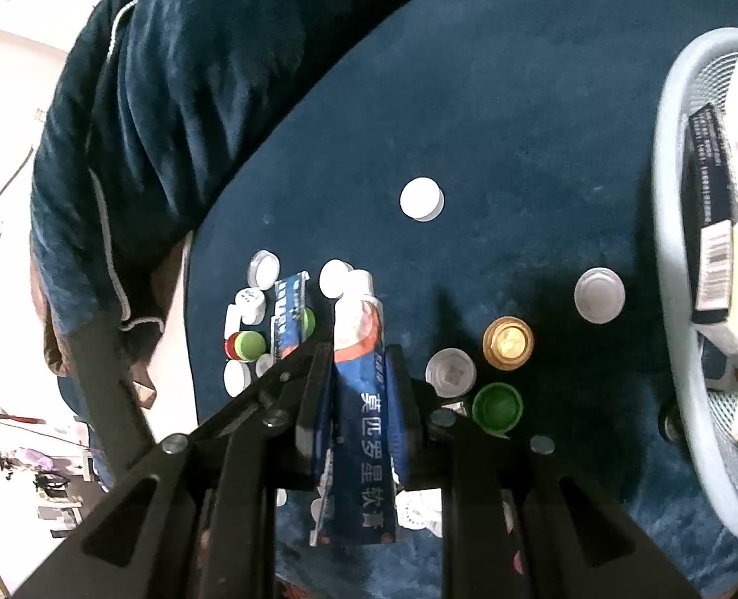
checking depth order, point column 601, row 272 or point column 315, row 401 nearer the camera?
point column 315, row 401
Quick one: depth of point column 398, row 394 in mm? Digits only.
93
Which is more close to camera, point column 585, row 297 or point column 399, row 431?
point column 399, row 431
Say the depth of point column 177, row 100. Use mm. Digits only.
288
